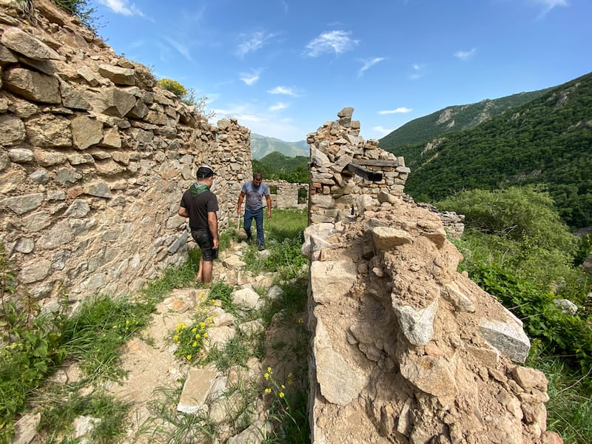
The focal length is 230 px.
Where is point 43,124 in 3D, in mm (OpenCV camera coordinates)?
(-2457, -946, 2271)

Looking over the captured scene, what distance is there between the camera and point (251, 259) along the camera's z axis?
4832mm

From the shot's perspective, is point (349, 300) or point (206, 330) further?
point (206, 330)

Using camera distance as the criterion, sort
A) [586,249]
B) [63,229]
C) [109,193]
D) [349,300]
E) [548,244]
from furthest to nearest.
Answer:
[548,244]
[586,249]
[109,193]
[63,229]
[349,300]

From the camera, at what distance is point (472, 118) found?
5669cm

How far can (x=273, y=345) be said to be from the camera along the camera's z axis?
268cm

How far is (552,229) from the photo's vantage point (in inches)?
564

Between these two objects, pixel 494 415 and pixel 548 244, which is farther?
pixel 548 244

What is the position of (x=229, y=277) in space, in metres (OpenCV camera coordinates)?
(-1.21, 1.00, 4.23)

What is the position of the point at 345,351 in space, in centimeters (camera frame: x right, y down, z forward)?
(34, 89, 160)

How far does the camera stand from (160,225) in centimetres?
391

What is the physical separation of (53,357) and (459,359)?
3.27 meters

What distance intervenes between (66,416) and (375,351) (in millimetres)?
2396

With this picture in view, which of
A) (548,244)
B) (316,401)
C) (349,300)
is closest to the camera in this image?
(316,401)

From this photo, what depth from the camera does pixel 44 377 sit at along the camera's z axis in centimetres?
197

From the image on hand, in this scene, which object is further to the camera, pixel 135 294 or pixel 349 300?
pixel 135 294

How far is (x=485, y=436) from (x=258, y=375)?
6.13 ft

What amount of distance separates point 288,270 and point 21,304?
3209 millimetres

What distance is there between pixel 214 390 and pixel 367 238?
204 centimetres

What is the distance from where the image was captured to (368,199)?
10.5 ft

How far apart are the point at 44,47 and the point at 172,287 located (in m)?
3.09

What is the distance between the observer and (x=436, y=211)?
1177 centimetres

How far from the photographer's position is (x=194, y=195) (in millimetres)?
3656
